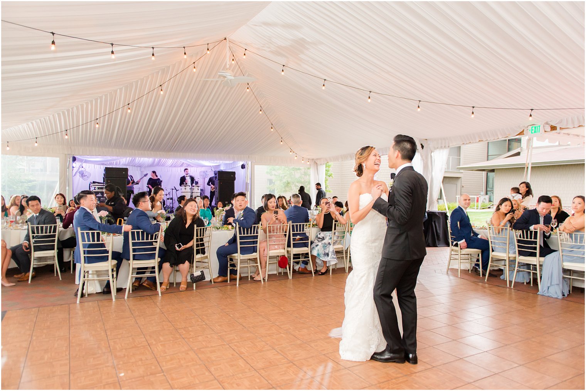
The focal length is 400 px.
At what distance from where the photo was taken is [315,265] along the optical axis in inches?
269

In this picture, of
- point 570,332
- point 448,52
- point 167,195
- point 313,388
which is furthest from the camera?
point 167,195

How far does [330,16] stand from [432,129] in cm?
494

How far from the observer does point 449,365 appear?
3.04 metres

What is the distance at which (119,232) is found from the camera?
504cm

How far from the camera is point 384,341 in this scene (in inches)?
126

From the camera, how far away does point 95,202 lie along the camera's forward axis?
509 cm

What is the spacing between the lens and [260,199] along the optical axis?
17.5 m

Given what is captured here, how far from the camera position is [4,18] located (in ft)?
11.3

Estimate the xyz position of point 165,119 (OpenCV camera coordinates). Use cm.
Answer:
(-333, -198, 1038)

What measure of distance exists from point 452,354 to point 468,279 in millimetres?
3394

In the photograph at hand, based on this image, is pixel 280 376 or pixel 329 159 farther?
pixel 329 159

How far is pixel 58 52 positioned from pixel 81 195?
1.71m

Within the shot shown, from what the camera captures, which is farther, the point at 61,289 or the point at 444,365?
the point at 61,289

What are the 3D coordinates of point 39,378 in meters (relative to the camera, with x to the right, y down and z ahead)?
(-1.80, 1.30, 2.81)

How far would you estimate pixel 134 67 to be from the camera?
6754mm

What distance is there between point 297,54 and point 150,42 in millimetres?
2270

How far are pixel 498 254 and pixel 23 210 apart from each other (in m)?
8.18

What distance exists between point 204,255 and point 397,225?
3694mm

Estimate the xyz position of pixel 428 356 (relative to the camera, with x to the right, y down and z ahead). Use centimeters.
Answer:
(111, 131, 322)

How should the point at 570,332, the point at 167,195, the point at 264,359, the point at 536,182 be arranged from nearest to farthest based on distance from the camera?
the point at 264,359, the point at 570,332, the point at 536,182, the point at 167,195

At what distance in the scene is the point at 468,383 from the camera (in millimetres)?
2732

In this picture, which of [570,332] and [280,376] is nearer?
[280,376]
